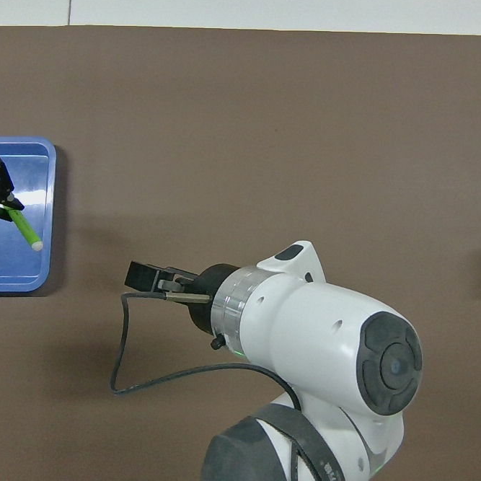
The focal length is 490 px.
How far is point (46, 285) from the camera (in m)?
0.853
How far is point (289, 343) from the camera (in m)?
0.375
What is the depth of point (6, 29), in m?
0.929
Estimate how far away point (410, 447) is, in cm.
82.6
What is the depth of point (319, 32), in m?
0.933
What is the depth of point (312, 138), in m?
0.904
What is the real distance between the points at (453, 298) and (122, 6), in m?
0.814
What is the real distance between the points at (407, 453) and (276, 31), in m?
0.786
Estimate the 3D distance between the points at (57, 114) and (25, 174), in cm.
12.2
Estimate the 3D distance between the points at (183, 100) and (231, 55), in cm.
12.4
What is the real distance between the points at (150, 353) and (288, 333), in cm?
53.8
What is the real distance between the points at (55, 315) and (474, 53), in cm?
89.9
